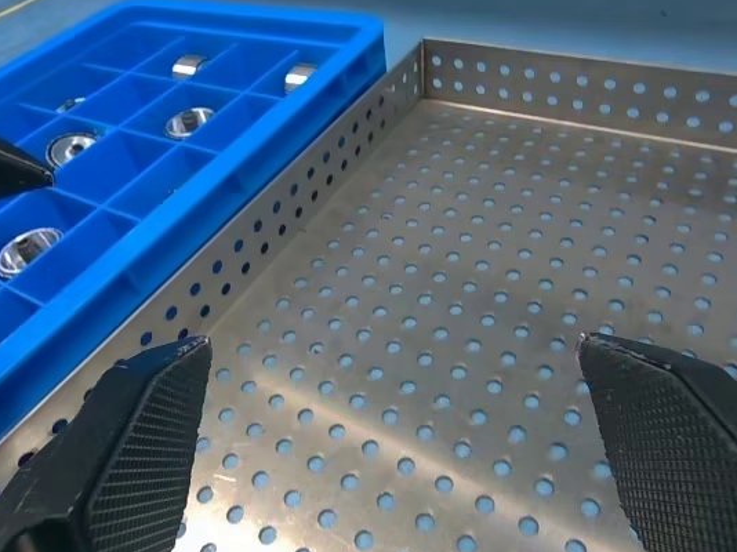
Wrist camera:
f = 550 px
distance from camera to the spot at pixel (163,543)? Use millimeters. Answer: From the lens, the spot at pixel (163,543) is about 73 mm away.
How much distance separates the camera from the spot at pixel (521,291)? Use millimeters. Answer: From where the picture was taken, the spot at pixel (521,291) is about 276 mm away.
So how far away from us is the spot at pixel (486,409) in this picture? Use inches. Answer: The spot at pixel (486,409) lies at roughly 9.0 in from the camera.
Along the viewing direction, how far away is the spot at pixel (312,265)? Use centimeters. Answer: The spot at pixel (312,265) appears at a camera distance of 30.7 cm.
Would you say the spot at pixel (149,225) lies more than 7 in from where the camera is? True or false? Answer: True.
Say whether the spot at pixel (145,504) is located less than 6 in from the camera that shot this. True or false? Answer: True.
